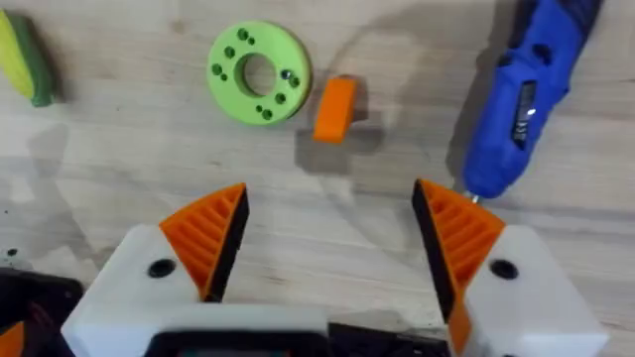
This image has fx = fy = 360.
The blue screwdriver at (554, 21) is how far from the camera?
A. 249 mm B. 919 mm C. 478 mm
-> A. 249 mm
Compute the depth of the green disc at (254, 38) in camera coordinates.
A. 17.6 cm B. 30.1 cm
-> B. 30.1 cm
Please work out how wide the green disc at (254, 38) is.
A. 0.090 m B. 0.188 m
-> A. 0.090 m
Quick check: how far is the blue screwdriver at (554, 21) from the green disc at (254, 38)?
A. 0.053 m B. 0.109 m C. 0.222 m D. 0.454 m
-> C. 0.222 m
